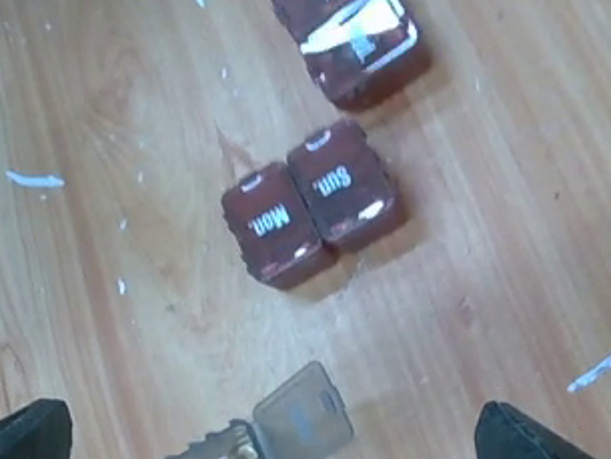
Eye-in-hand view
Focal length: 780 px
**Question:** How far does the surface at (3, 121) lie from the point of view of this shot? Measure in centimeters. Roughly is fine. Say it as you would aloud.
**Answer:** thirty-seven centimetres

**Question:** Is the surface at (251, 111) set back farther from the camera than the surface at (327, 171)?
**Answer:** yep

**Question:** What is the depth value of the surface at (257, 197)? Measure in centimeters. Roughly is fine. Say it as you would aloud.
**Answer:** twenty-eight centimetres

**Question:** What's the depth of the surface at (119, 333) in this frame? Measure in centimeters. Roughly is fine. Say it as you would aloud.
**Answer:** thirty-one centimetres

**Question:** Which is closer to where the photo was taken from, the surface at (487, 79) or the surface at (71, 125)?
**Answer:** the surface at (487, 79)

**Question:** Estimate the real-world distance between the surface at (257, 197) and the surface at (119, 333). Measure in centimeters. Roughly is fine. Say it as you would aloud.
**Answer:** nine centimetres

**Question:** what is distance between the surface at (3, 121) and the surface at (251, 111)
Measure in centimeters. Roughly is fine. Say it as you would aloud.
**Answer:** thirteen centimetres

